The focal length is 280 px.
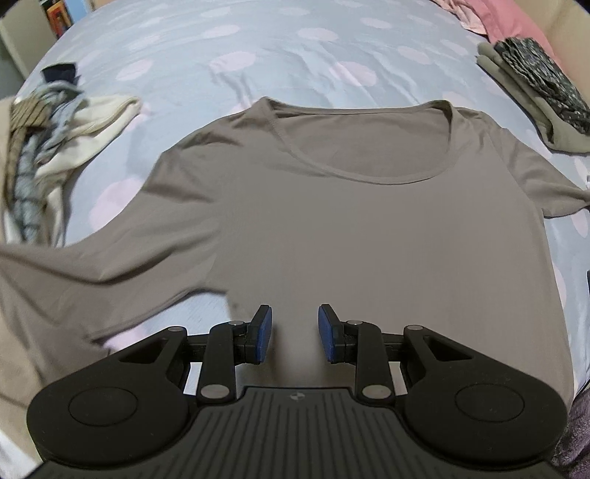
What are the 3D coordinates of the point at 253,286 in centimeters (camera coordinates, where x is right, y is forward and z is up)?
(-3.4, 21.4, -3.1)

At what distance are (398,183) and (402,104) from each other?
15.1 centimetres

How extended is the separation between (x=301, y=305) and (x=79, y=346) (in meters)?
0.189

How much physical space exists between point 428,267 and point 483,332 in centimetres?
8.8

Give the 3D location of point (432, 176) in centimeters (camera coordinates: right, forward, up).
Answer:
(14.5, 26.2, 7.5)

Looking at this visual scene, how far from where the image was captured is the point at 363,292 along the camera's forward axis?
0.721ft

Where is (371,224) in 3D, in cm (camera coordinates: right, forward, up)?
(6.6, 23.6, 2.0)

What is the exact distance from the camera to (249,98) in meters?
0.304

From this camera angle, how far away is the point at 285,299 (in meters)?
0.214

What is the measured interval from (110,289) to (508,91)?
0.722 m

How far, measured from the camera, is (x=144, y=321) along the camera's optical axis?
0.678 feet

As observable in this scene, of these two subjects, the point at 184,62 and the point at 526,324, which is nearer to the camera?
the point at 526,324

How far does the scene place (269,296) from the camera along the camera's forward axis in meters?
0.214

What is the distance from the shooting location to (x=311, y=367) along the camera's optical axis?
7.77 inches

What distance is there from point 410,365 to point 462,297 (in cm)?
18.0

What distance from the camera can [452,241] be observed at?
0.782 feet

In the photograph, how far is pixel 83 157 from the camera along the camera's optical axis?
0.254 metres

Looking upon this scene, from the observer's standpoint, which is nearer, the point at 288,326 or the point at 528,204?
the point at 288,326

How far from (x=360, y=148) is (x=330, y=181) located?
62 mm

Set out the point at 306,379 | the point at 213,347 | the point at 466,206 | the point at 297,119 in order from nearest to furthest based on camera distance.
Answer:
the point at 213,347
the point at 306,379
the point at 466,206
the point at 297,119

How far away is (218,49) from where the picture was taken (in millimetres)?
362

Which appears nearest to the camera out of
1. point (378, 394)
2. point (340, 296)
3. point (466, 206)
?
point (378, 394)

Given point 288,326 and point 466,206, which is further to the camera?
point 466,206
